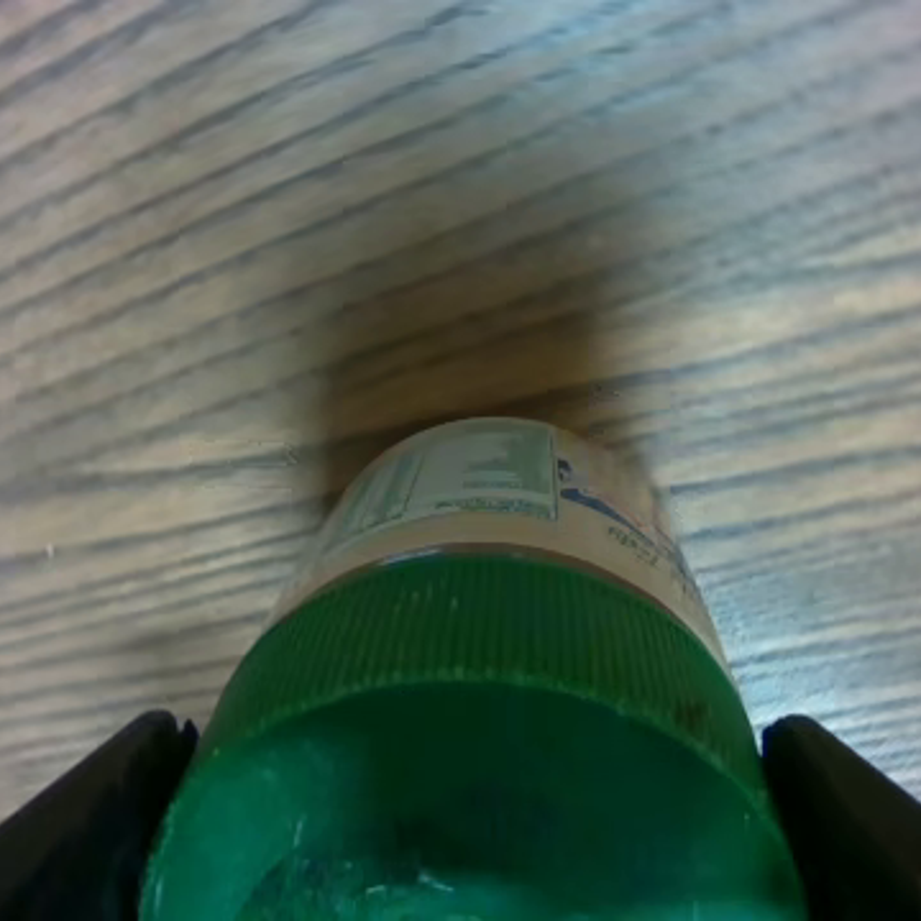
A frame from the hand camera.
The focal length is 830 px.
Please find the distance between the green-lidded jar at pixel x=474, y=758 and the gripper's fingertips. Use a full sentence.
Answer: The green-lidded jar at pixel x=474, y=758 is located 1 inch from the end effector's fingertips.
